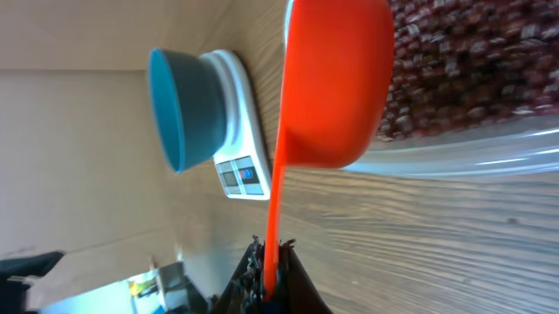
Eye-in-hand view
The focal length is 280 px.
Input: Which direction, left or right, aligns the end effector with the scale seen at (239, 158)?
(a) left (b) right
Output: (a) left
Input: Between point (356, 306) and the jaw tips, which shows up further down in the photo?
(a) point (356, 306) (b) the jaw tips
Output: (a) point (356, 306)
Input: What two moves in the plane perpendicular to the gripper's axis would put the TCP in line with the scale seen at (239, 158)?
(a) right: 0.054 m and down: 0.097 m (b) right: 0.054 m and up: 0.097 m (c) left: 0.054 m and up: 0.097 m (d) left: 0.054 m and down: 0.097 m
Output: (d) left: 0.054 m and down: 0.097 m
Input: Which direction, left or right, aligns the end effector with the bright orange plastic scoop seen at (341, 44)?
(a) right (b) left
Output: (a) right
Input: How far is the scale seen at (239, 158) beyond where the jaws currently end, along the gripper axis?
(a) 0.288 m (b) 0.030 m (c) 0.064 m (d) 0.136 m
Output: (a) 0.288 m
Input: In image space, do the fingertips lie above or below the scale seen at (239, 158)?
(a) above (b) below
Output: (b) below
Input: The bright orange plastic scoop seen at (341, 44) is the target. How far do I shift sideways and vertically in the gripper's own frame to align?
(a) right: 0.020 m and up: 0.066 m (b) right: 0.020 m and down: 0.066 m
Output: (a) right: 0.020 m and up: 0.066 m
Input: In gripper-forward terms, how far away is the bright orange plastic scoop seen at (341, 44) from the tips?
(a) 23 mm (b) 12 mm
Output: (a) 23 mm
